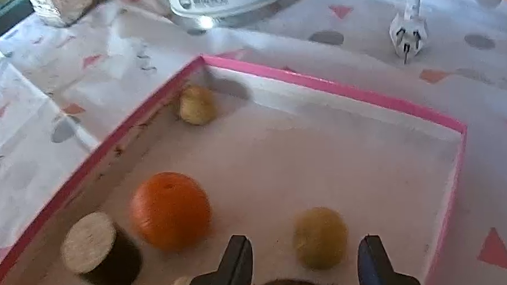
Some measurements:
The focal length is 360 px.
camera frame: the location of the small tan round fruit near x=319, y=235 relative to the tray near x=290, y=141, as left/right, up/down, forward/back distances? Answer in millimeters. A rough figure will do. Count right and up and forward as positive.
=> (+15, -42, -67)
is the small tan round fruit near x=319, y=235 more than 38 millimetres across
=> no
